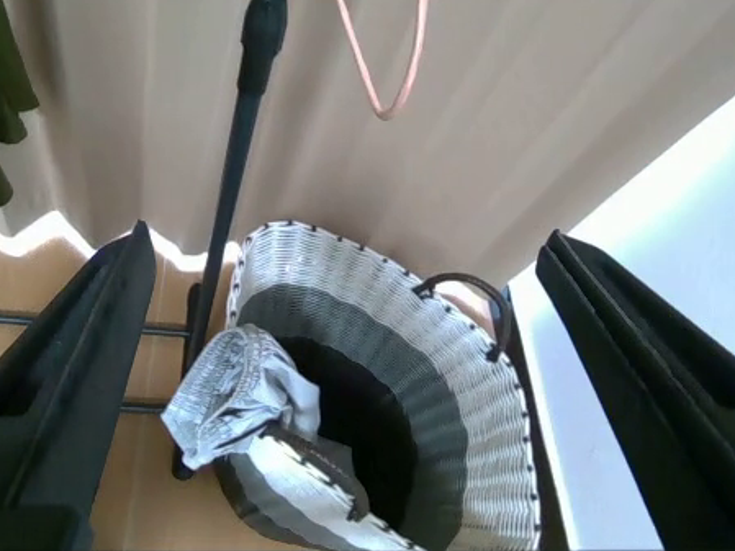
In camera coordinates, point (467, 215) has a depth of 108.7 centimetres.
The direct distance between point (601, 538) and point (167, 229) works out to 98.1 centimetres.
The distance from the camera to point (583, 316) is 16.2 centimetres.
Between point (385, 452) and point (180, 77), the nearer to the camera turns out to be point (180, 77).
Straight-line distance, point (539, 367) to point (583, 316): 103.9 centimetres.
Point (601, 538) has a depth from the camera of 97.7 centimetres.
